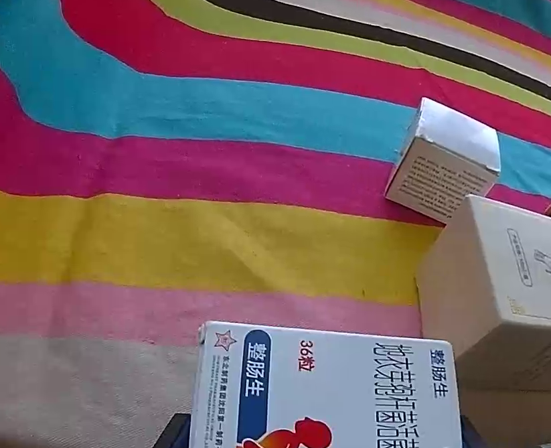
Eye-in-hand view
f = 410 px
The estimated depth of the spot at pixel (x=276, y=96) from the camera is 24.0 centimetres.
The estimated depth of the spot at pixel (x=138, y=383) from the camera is 12.3 centimetres.
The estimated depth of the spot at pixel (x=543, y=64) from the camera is 42.6 centimetres.
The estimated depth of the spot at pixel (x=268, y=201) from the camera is 18.2 centimetres.
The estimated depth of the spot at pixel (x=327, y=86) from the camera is 25.7 centimetres.
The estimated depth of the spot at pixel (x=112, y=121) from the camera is 20.6 centimetres.
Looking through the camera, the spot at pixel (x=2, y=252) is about 14.6 centimetres away.
